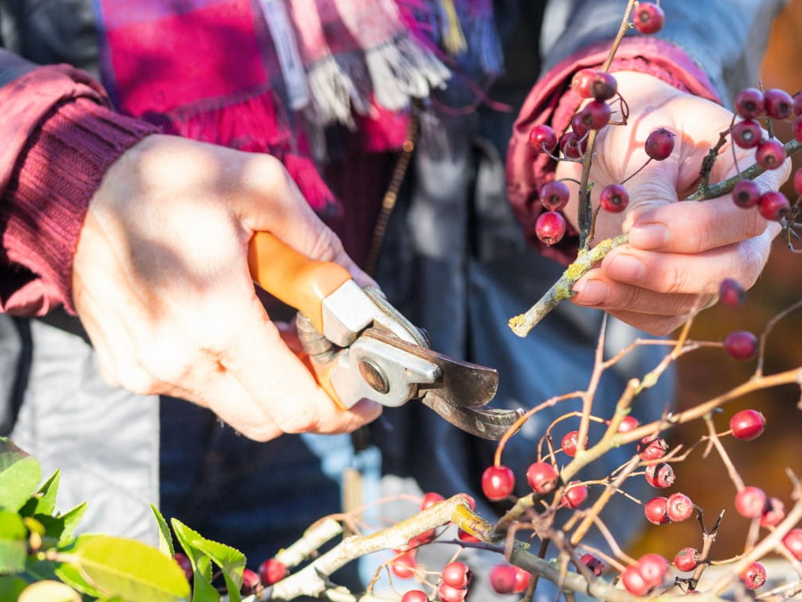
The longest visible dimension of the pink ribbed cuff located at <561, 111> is 0.091 metres.
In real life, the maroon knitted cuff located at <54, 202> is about 0.082 metres long.
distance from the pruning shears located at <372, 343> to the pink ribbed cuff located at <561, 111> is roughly 0.144 metres
